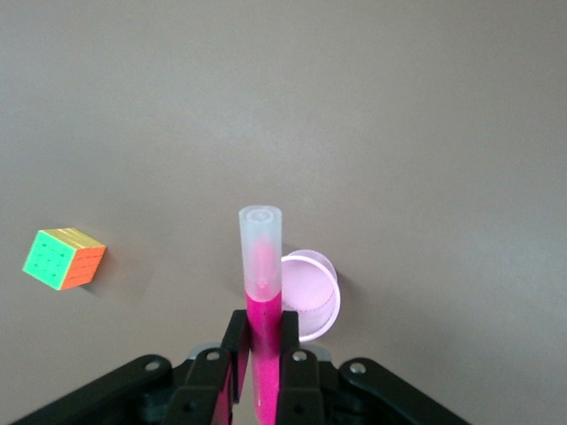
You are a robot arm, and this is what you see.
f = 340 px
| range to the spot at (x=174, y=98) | 47.5 centimeters |
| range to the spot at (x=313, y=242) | 44.9 centimeters |
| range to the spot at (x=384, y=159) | 43.5 centimeters |
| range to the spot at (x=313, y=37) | 44.7 centimeters |
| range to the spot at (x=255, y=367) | 16.3 centimeters |
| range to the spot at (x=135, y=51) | 48.3 centimeters |
